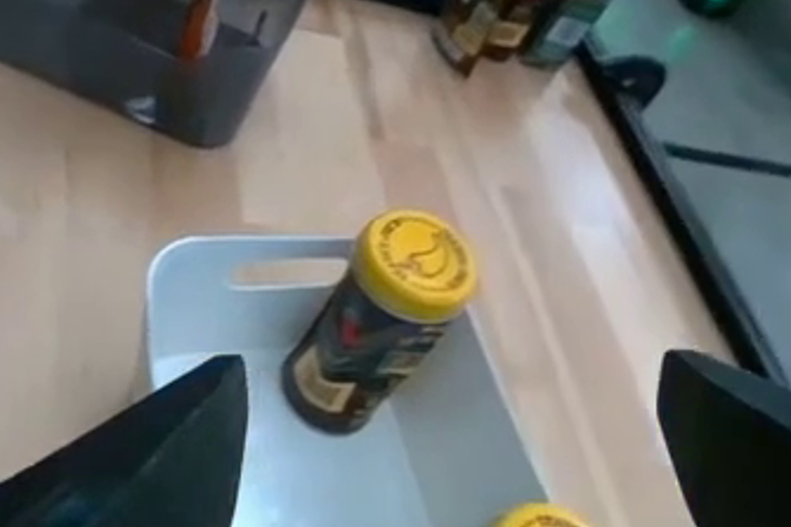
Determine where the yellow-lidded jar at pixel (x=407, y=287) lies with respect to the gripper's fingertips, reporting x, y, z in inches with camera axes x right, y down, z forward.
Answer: (0.2, -0.4, 7.0)
